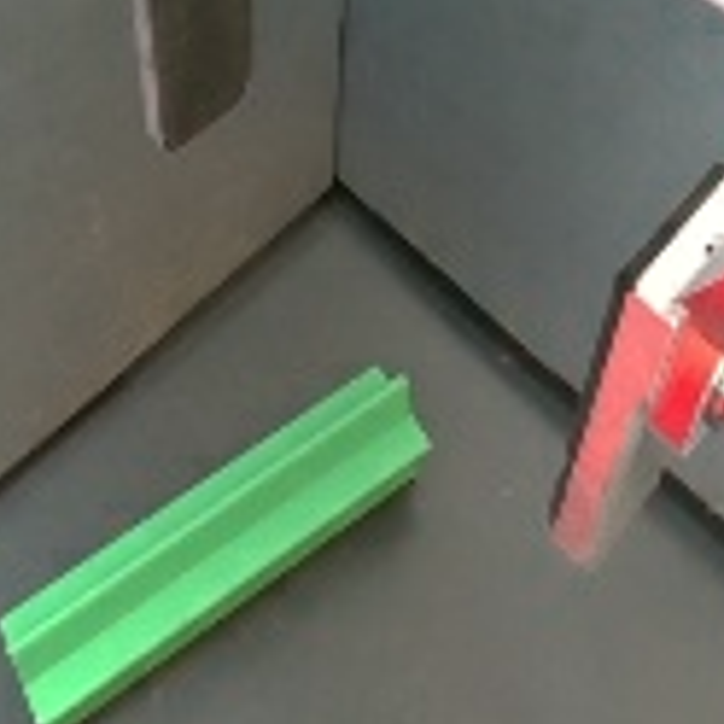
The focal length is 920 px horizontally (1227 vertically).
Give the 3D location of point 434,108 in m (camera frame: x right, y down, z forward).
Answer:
(0.030, -0.080, 0.394)

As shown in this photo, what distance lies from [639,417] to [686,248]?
0.016 metres

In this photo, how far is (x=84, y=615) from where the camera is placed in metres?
0.278

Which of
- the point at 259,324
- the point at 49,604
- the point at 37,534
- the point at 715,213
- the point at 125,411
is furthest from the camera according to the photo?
the point at 259,324

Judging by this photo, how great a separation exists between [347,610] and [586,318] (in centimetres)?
12.6

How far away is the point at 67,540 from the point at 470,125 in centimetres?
20.3

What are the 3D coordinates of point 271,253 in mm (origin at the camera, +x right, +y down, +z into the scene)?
(-40, -35, 402)

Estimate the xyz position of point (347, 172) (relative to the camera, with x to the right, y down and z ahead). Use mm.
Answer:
(-7, -63, 414)

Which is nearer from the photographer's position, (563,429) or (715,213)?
(715,213)

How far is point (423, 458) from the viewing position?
1.082 ft

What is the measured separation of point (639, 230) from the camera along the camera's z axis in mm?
350

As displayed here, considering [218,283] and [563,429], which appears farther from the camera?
[218,283]

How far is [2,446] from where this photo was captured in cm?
33.0

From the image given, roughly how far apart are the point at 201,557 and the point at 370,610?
0.203ft

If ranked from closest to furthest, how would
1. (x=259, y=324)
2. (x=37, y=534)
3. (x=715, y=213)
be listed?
(x=715, y=213), (x=37, y=534), (x=259, y=324)

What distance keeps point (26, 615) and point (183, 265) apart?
130 millimetres

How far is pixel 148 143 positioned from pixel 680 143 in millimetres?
201

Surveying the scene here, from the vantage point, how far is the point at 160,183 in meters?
0.366

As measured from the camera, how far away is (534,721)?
29.9 centimetres

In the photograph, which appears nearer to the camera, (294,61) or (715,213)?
(715,213)

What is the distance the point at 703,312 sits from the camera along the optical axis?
4.26 inches

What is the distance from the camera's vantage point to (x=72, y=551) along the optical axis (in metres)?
0.323

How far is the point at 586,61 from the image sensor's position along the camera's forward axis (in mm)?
365
